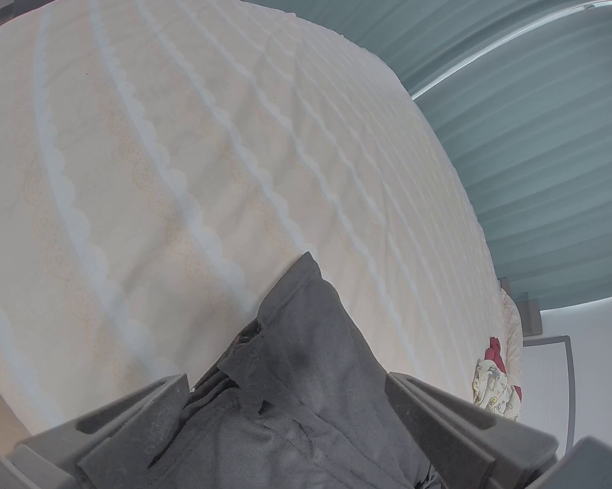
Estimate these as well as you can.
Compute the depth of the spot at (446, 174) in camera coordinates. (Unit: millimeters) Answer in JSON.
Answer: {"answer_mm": 803}
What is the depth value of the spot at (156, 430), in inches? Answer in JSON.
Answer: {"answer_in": 2}
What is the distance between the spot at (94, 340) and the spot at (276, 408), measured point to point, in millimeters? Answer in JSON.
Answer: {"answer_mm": 130}
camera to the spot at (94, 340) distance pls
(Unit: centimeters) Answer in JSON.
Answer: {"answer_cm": 8}
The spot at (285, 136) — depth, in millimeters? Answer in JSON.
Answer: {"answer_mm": 247}
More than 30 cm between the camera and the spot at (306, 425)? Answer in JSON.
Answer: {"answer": false}
